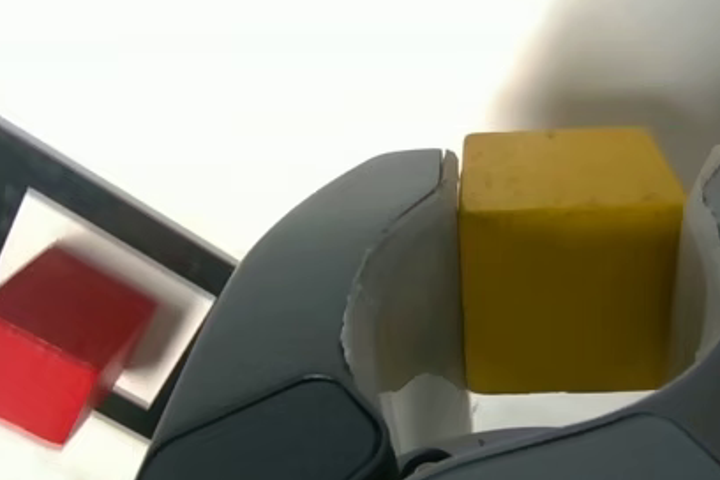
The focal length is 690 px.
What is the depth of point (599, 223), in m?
0.11
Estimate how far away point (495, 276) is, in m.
0.12
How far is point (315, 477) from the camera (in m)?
0.07
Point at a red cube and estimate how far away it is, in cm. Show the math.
Position in the image: (52, 339)
Endpoints: (3, 419), (89, 265)
Size in the image = sqrt((89 - 3)**2 + (419 - 265)**2) = 176 px
Real size ~ 5.4 cm
Depth = focal length * real size / size in the image = 690 * 5.4 / 176 = 21.2 cm
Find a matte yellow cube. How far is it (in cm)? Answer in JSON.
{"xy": [569, 210], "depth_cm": 11.0}
